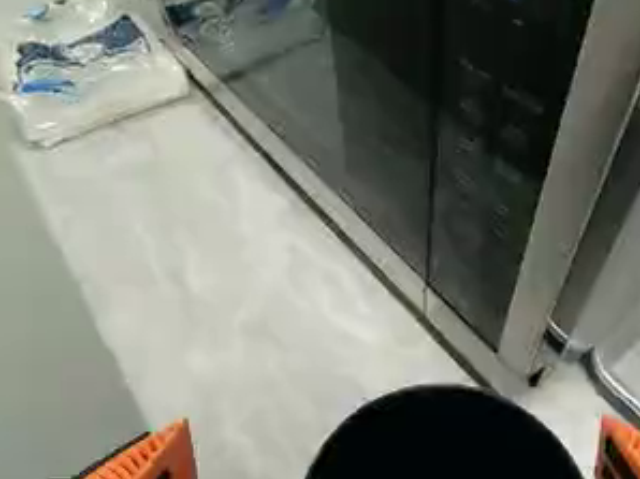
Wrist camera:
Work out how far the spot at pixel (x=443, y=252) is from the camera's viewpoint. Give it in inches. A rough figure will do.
11 in.

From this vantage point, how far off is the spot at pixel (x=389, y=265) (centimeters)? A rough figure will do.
36 cm.

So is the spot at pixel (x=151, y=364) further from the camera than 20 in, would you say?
No.

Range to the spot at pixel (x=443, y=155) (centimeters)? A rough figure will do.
24 cm.

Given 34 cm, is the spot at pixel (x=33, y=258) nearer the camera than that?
No.

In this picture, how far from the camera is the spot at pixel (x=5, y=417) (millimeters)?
950 mm.

